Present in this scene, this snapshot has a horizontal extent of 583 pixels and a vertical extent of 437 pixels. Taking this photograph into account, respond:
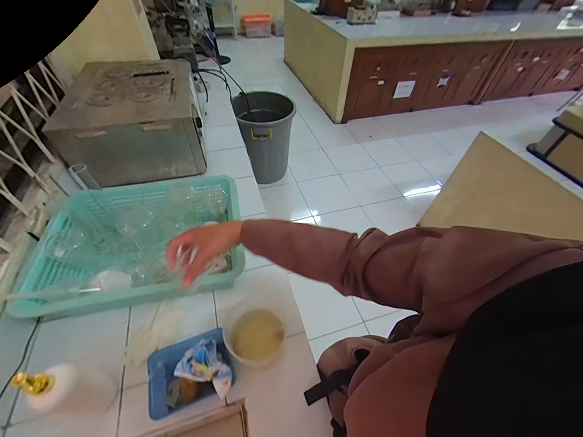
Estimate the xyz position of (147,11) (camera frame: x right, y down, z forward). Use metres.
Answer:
(-0.934, -1.347, 1.613)

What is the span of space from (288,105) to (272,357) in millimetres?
1825

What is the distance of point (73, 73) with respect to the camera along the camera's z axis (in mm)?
1024

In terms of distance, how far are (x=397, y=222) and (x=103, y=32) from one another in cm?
201.2

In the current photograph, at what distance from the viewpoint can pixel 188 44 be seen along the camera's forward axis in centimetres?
155.4

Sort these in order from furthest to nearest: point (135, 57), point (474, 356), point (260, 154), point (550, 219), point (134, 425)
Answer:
point (260, 154) > point (550, 219) > point (135, 57) > point (134, 425) > point (474, 356)

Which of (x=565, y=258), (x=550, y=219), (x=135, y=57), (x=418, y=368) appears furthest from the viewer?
(x=550, y=219)

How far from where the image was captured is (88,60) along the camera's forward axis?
1.03 meters

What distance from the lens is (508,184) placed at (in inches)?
49.98

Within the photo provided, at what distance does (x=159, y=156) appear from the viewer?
85.6 cm

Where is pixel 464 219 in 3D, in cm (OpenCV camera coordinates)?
(104.6, 0.6, 150.2)

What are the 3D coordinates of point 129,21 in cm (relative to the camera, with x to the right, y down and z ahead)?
(-66.0, -80.2, 100.9)

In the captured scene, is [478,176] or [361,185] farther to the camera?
[361,185]

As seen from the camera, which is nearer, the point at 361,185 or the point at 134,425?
the point at 134,425

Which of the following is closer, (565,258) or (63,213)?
(565,258)

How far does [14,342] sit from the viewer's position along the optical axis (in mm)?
542

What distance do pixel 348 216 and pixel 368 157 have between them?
27.26 inches

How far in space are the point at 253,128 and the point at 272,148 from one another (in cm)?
39.0

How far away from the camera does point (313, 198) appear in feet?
6.97

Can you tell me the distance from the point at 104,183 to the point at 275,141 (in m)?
1.31

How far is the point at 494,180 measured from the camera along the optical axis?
50.97 inches

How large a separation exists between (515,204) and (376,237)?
139.0 centimetres

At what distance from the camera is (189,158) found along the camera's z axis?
88.8 cm
